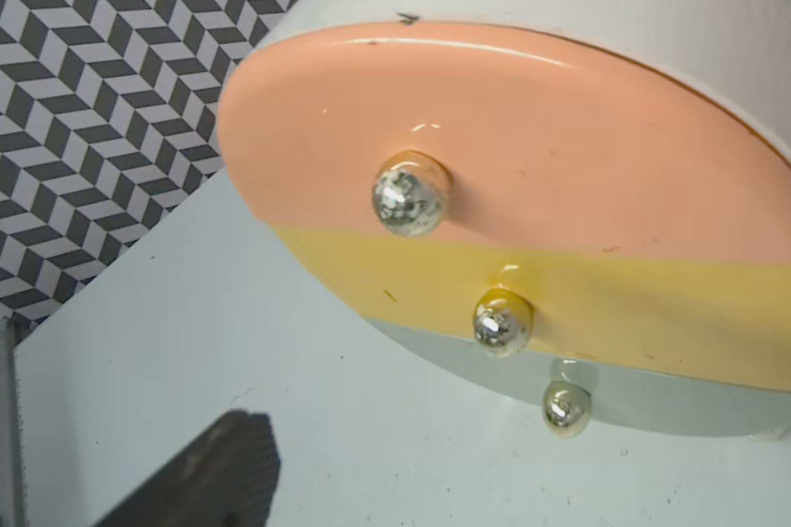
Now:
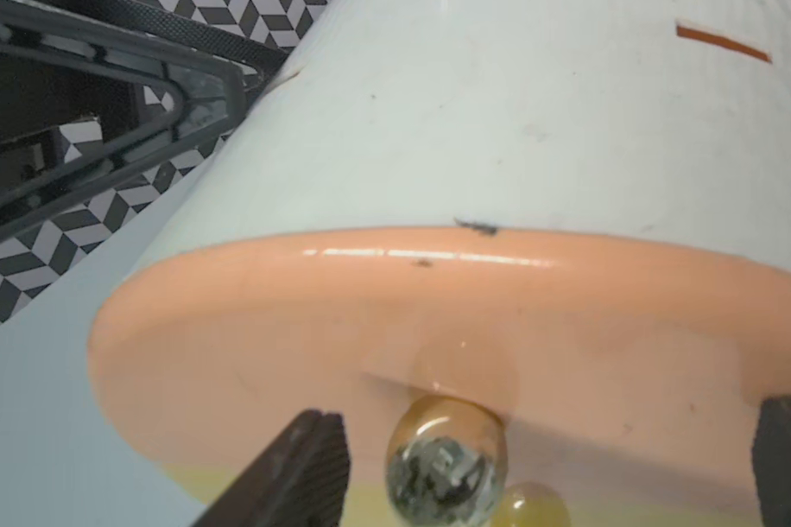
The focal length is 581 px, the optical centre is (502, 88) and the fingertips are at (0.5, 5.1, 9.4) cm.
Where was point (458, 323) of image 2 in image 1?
[405, 92]
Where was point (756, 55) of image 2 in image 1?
out of view
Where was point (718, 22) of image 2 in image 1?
out of view
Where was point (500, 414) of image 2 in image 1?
[447, 167]
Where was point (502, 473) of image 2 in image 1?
[452, 208]
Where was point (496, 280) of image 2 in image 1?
[413, 55]
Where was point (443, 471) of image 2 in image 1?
[400, 190]
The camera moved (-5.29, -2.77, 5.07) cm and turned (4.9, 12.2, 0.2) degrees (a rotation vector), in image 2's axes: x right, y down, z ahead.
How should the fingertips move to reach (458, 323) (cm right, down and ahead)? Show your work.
In image 1: (405, 92)
Lens distortion: small, but non-square pixels can throw off triangulation
Depth by eye: about 9.0 cm
Right of the camera: about -0.7 cm
Down from the camera: about 3.4 cm
From the fingertips = (right, down, depth) - fingertips = (-0.7, 3.4, 9.0) - (0.5, 5.1, 9.4) = (-1.2, -1.7, -0.4) cm
Between the fingers? maybe
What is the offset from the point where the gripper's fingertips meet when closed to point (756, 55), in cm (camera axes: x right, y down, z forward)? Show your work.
In image 1: out of view, so can't triangulate
Depth by eye: about 13.0 cm
Right of the camera = (x - centre x) * depth / focal length = (756 - 502) * 13.0 / 581 = 5.7 cm
Down from the camera = (y - centre y) * depth / focal length = (55 - 88) * 13.0 / 581 = -0.7 cm
From the fingertips = (right, down, depth) - fingertips = (5.7, -0.7, 13.0) - (0.5, 5.1, 9.4) = (5.2, -5.8, 3.6) cm
Between the fingers? no
